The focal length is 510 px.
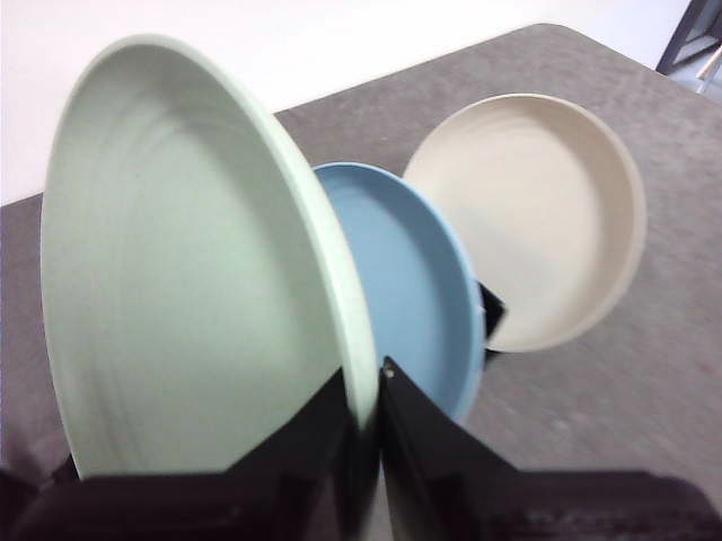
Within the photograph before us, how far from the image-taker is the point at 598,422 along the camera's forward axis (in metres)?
0.412

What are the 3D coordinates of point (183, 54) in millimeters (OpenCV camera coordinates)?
(-48, -56, 133)

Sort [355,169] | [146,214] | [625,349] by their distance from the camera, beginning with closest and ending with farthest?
[146,214] < [355,169] < [625,349]

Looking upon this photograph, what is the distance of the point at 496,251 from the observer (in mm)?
416

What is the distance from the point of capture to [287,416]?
0.155 m

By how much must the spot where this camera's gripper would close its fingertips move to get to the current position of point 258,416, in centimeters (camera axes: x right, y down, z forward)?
(-3.5, 2.0, 3.1)

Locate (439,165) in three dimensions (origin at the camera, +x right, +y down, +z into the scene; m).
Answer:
(0.059, -0.089, 0.431)

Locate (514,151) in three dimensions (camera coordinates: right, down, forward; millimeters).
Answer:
(117, -96, 413)

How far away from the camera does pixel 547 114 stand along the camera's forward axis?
396mm

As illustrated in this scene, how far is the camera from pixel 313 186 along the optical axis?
10.6cm

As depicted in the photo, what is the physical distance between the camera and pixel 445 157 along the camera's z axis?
0.428m

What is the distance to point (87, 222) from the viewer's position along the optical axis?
206 mm

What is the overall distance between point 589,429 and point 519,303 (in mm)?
115

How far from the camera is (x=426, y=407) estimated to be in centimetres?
10.1

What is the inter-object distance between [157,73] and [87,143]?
54 mm

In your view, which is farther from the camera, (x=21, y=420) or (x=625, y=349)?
(x=625, y=349)

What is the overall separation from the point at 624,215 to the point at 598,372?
15.3cm

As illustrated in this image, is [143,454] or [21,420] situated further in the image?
[21,420]

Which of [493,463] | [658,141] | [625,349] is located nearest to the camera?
[493,463]

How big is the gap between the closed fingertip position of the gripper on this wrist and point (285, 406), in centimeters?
3.7

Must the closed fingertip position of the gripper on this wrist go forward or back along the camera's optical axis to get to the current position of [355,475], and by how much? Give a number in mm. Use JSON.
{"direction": "back", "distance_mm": 30}

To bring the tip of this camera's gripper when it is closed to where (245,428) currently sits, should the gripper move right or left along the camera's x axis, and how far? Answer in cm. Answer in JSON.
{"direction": "left", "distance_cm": 4.1}

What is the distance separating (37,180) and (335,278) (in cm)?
54.5

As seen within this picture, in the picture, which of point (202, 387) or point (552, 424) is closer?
point (202, 387)

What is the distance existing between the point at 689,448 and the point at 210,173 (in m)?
0.421

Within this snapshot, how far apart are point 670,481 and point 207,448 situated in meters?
0.160

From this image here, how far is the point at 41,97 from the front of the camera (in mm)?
470
